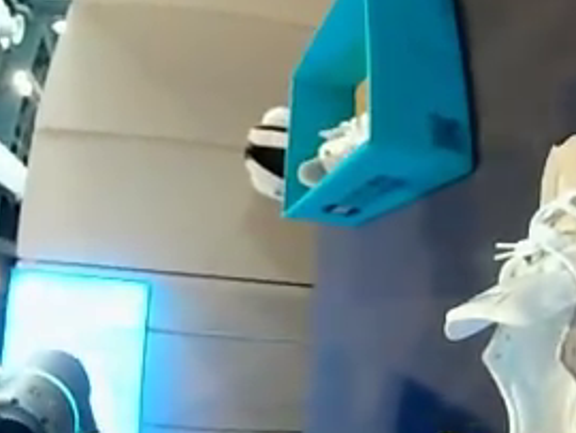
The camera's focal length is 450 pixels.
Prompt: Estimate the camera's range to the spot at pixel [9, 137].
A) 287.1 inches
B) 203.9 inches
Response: B) 203.9 inches

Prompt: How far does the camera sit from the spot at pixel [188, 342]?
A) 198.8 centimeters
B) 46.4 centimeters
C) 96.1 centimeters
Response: A) 198.8 centimeters

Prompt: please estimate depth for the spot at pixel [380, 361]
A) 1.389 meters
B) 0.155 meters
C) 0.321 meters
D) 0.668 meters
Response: D) 0.668 meters

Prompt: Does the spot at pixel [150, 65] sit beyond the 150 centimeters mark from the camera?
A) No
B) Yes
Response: B) Yes

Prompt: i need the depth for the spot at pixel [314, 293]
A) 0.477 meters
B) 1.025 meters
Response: B) 1.025 meters

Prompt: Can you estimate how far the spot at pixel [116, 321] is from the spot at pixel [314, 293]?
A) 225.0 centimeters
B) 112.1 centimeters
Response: B) 112.1 centimeters

